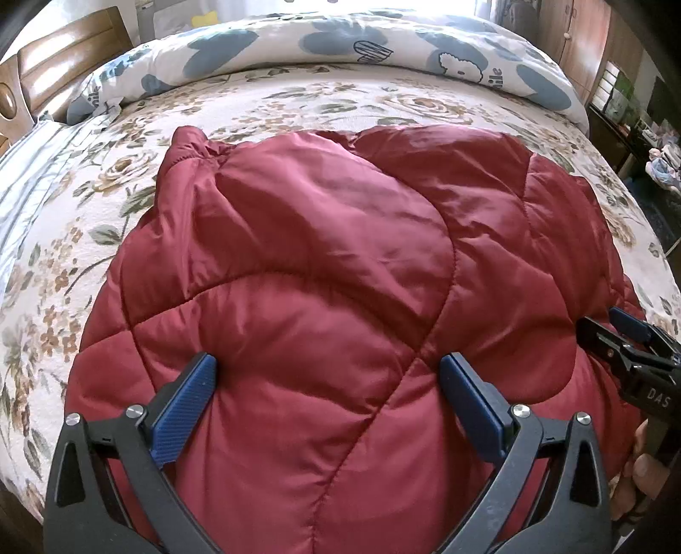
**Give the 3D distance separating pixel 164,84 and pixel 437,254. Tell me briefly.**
Somewhere around 0.846 m.

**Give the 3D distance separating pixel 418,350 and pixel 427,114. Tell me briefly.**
Somewhere around 0.437 m.

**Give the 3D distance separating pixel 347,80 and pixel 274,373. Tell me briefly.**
Somewhere around 0.589 m.

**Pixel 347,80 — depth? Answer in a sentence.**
Pixel 347,80 sits about 0.450 m away.

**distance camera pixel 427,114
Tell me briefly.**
0.369 m from the camera.

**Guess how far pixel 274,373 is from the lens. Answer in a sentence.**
The depth is 0.094 m.

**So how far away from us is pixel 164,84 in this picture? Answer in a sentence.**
The camera is 0.486 m from pixel 164,84.

